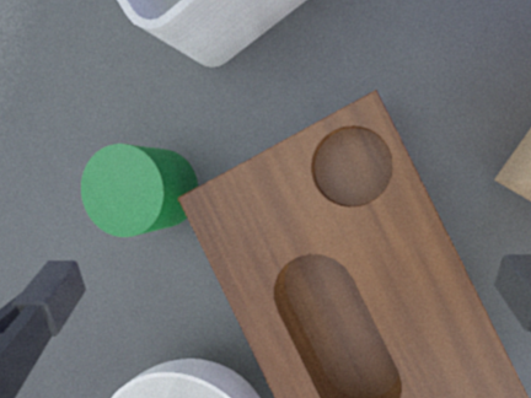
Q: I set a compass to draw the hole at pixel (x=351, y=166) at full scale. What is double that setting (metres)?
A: about 0.030 metres
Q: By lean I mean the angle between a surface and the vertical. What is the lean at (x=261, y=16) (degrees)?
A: about 0 deg
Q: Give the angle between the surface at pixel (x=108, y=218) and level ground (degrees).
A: about 0 deg
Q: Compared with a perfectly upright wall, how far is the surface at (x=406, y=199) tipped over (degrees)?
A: about 90 deg
